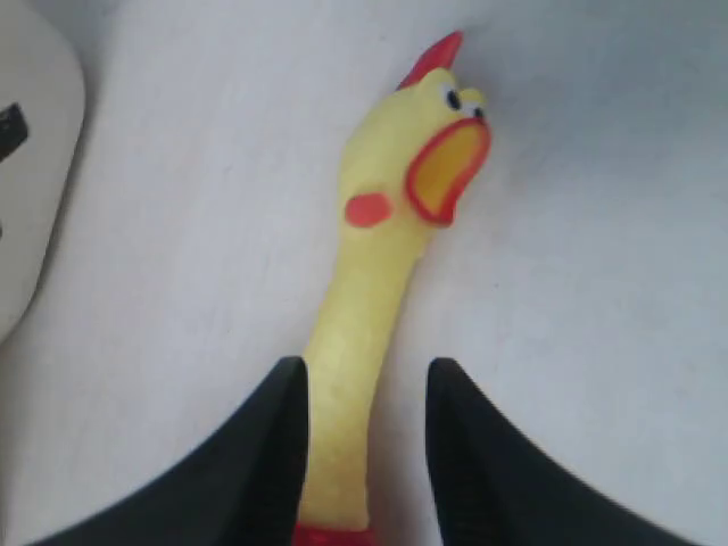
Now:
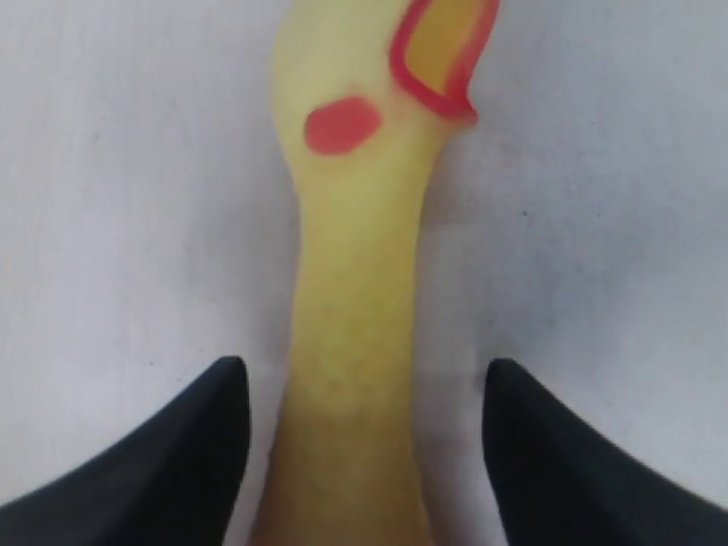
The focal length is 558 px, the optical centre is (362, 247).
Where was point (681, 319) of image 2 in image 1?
[590, 385]
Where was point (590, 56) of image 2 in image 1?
[569, 182]
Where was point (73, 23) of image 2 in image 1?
[222, 91]
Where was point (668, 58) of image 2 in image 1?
[626, 195]
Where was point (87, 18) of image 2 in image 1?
[231, 89]
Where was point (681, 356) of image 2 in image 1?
[583, 412]
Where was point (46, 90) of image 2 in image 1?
[196, 134]
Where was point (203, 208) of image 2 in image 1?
[280, 236]
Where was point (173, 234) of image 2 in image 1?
[258, 250]
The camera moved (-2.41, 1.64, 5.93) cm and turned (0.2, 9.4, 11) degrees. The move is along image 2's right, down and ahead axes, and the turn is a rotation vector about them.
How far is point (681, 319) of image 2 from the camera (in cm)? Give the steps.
In image 1: (590, 385)
Lens distortion: small
Without the rotation = (590, 385) rotated by (-0.2, -9.4, -11) degrees = (510, 344)
Shift in x = 510 - 681 = -171 px
Pixels from centre = 510 - 362 = 148 px
Depth = (focal length * move right - pixels from centre * move ahead) / shift = (558 * (-2.41) - 148 * 5.93) / (-171) = (-1344.78 - 877.64) / (-171) = -2222.42 / (-171) = 13.0 cm
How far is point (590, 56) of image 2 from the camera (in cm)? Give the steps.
In image 1: (569, 182)
Lens distortion: small
Without the rotation = (569, 182) rotated by (-0.2, -9.4, -11) degrees = (455, 159)
Shift in x = 455 - 590 = -135 px
Pixels from centre = 455 - 362 = 93 px
Depth = (focal length * move right - pixels from centre * move ahead) / shift = (558 * (-2.41) - 93 * 5.93) / (-135) = (-1344.78 - 551.49) / (-135) = -1896.27 / (-135) = 14.0 cm
